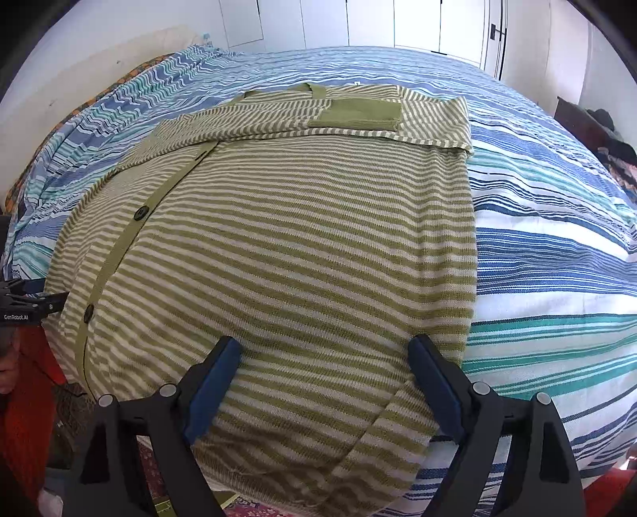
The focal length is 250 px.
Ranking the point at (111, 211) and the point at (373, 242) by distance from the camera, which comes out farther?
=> The point at (111, 211)
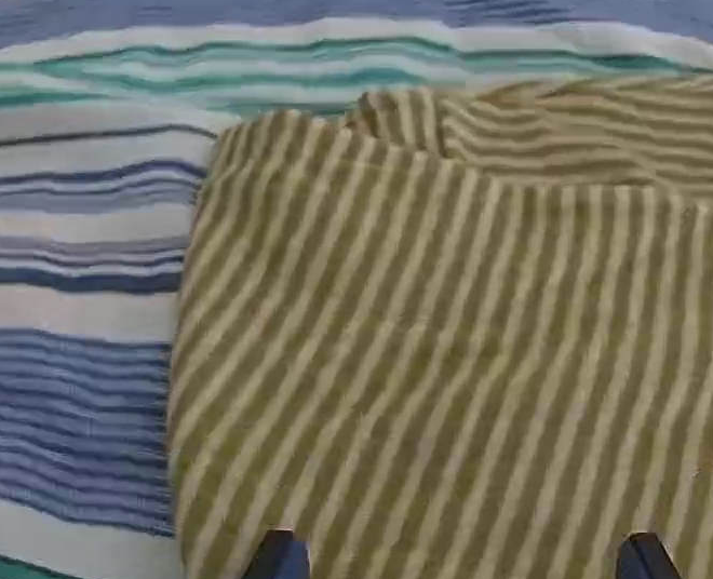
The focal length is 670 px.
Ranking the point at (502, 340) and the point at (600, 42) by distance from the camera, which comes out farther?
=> The point at (600, 42)
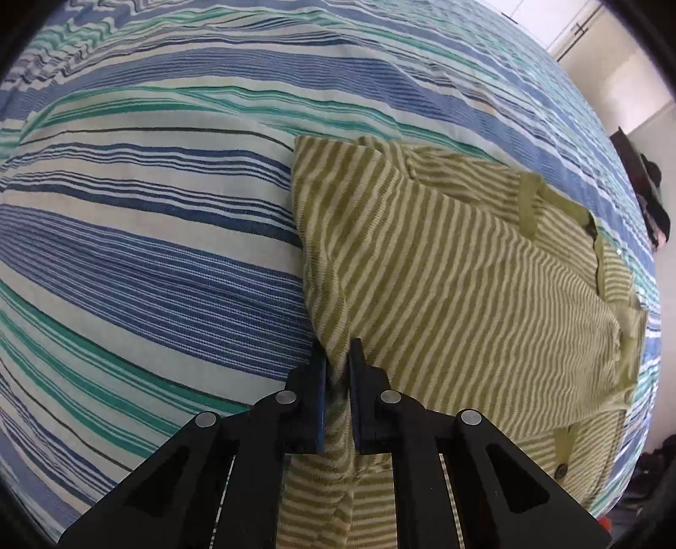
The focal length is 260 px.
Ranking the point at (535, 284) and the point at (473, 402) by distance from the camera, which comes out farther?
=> The point at (535, 284)
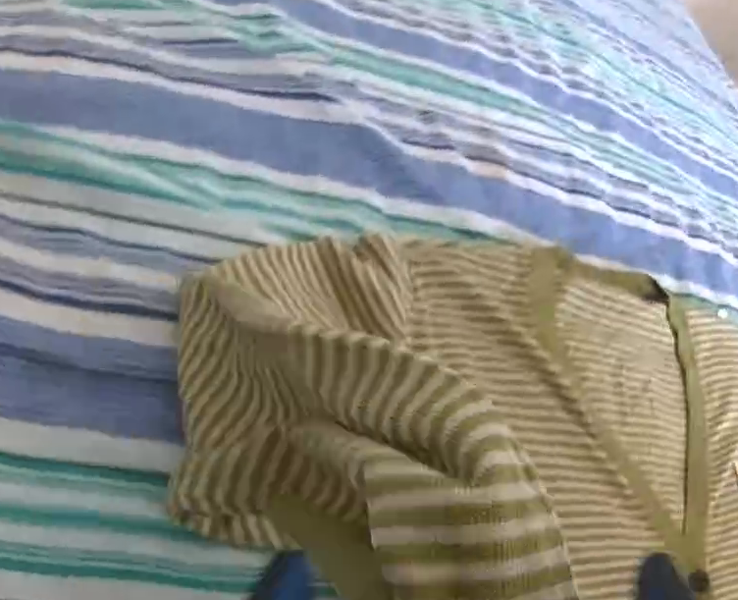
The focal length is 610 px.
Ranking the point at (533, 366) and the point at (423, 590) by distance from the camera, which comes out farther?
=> The point at (533, 366)
